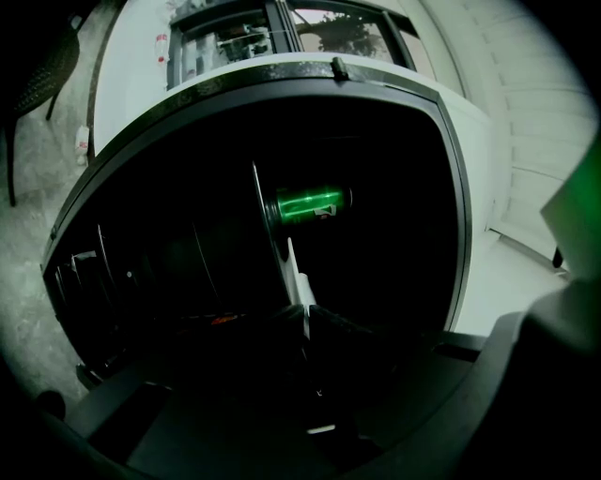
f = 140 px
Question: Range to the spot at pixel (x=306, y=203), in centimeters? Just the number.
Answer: 19.4

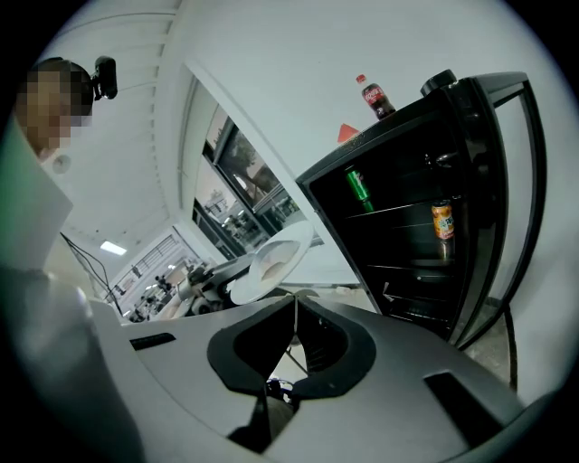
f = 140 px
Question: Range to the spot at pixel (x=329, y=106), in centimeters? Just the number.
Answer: 43.7

